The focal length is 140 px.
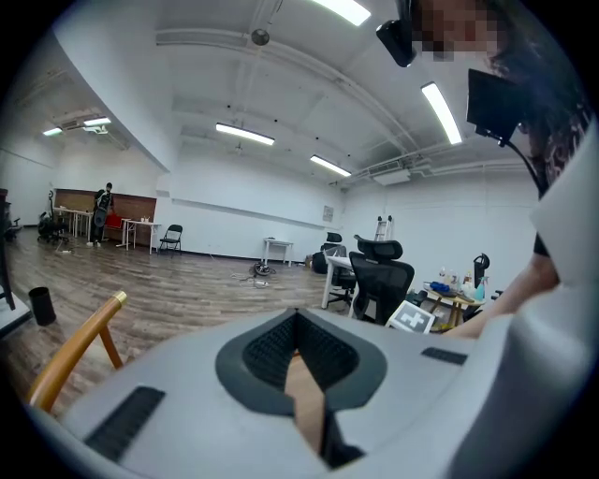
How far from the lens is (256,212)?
4075mm

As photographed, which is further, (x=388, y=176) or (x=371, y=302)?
(x=388, y=176)

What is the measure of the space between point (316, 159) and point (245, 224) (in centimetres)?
263.1

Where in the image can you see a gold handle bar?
(80, 341)

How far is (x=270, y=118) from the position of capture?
251.0 cm

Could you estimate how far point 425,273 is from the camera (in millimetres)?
2602

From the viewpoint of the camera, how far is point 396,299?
825 mm

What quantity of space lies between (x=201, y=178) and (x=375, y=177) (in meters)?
4.700

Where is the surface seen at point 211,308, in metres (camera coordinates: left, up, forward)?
(1.012, -0.795, 1.394)

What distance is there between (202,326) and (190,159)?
4.142 meters

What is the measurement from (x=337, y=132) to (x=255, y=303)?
3740 millimetres

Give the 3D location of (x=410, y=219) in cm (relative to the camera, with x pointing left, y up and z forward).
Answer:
(-290.1, 53.1, 309.5)

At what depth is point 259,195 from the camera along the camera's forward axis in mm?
4008

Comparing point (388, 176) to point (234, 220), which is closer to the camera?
point (388, 176)

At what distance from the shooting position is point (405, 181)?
3.250 metres

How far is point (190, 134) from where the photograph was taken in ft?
8.509

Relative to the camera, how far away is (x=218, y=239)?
3.699 metres

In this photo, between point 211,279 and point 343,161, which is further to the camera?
point 343,161
